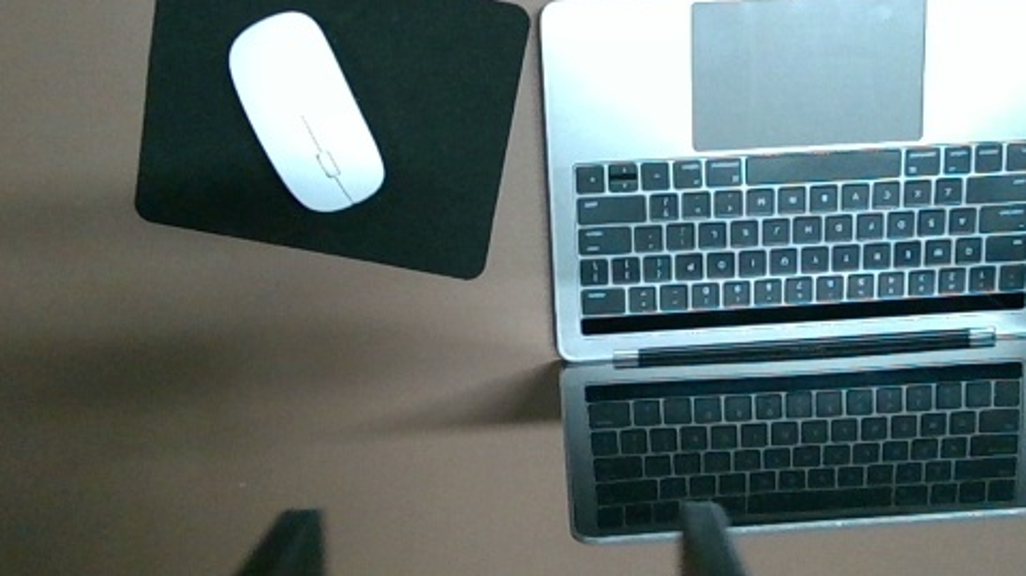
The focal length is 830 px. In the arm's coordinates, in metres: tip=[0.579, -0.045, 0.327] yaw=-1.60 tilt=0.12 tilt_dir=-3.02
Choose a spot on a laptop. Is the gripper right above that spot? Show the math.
Laptop: pixel (808, 176)
Spot straight below the gripper: (526, 215)
Offset right in the picture ≈ 0.165 m
Offset up in the picture ≈ 0.020 m
Picture right, in the arm's axes = (cos(yaw), sin(yaw)) = (cos(-1.60), sin(-1.60)) = (-0.029, -1.000)
Picture up, in the arm's axes = (-sin(yaw), cos(yaw)) = (1.000, -0.029)
Move = offset right · picture right + offset up · picture up = 0.165 · (-0.029, -1.000) + 0.020 · (1.000, -0.029) = (0.015, -0.166) m
Goal = tip + move = (0.579, -0.045) + (0.015, -0.166) = (0.594, -0.211) m
Distance to move = √(0.015² + (-0.166)²) = 0.167 m
Lined up (within 0.02 m)? 0.167 ≥ 0.02, so no
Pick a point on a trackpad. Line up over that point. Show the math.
Trackpad: pixel (789, 69)
Spot straight below the gripper: (526, 215)
Offset right in the picture ≈ 0.152 m
Offset up in the picture ≈ 0.081 m
Picture right, in the arm's axes = (cos(yaw), sin(yaw)) = (cos(-1.60), sin(-1.60)) = (-0.029, -1.000)
Picture up, in the arm's axes = (-sin(yaw), cos(yaw)) = (1.000, -0.029)
Move = offset right · picture right + offset up · picture up = 0.152 · (-0.029, -1.000) + 0.081 · (1.000, -0.029) = (0.077, -0.154) m
Goal = tip + move = (0.579, -0.045) + (0.077, -0.154) = (0.656, -0.199) m
Distance to move = √(0.077² + (-0.154)²) = 0.172 m
Lined up to begin with (within 0.02 m)? 0.172 ≥ 0.02, so no
